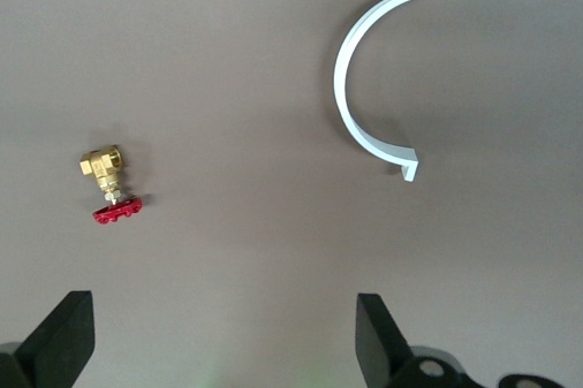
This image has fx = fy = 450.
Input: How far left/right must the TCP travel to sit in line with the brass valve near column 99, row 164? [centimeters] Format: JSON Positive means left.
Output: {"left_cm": 14.6}
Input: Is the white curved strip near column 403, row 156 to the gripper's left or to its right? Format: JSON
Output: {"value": "right"}
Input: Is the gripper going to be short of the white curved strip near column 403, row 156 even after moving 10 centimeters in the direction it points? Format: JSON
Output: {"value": true}
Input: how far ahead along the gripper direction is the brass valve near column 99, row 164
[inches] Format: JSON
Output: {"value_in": 11.5}
